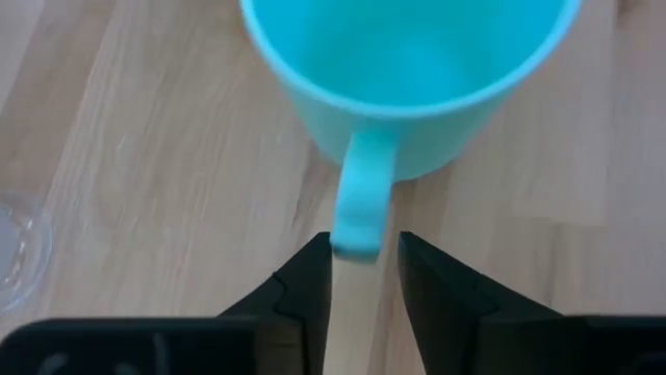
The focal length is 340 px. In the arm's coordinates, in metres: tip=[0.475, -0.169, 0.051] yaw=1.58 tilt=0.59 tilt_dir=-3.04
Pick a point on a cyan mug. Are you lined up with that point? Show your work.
Cyan mug: pixel (401, 92)
Going straight down, the gripper lands at: (366, 249)
Error right in the image ≈ 0.016 m
Error up in the image ≈ 0.064 m
Image right, in the arm's axes = (cos(yaw), sin(yaw)) = (cos(1.58), sin(1.58)) = (-0.009, 1.000)
Image up, in the arm's axes = (-sin(yaw), cos(yaw)) = (-1.000, -0.009)
Move = error right × image right + error up × image up = 0.016 × (-0.009, 1.000) + 0.064 × (-1.000, -0.009) = (-0.064, 0.015) m
New position = tip + move = (0.475, -0.169) + (-0.064, 0.015) = (0.411, -0.154) m
Distance to move = √((-0.064)² + 0.015²) = 0.066 m
Lined up (within 0.02 m)? 0.066 ≥ 0.02, so no
